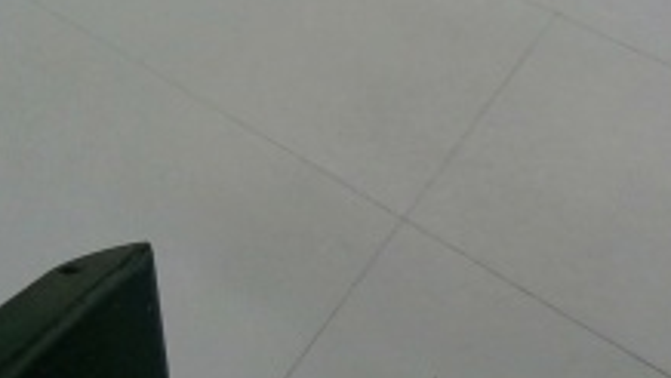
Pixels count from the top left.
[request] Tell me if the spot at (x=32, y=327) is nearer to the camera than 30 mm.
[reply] nope
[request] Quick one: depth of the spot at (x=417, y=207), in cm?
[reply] approximately 20.3 cm
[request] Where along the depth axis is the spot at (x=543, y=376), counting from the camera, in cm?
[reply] approximately 17.3 cm
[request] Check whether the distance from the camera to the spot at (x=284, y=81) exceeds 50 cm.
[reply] nope
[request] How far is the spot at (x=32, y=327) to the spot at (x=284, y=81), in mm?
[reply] approximately 169 mm
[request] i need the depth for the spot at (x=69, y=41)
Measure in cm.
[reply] approximately 25.7 cm
